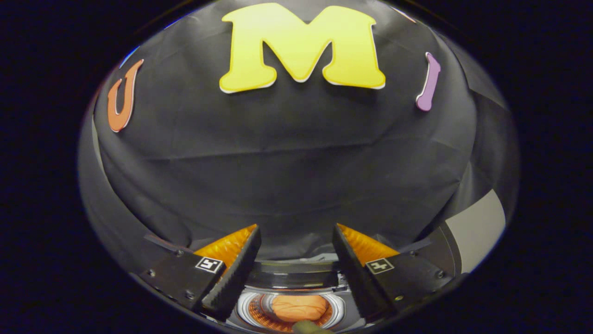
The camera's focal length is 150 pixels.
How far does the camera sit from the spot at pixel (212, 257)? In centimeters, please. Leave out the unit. 7.5
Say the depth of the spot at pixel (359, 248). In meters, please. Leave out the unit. 0.103
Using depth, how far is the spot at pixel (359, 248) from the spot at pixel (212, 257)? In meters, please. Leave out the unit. 0.118
